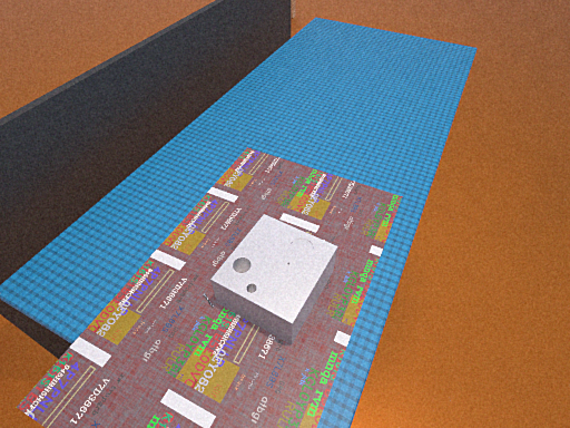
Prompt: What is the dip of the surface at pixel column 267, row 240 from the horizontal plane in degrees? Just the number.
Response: 0

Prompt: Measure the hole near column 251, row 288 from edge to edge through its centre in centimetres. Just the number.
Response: 1.5

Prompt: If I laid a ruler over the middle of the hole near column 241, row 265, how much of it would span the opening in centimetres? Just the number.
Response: 2.7

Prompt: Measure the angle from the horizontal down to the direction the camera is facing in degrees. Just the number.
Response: 48

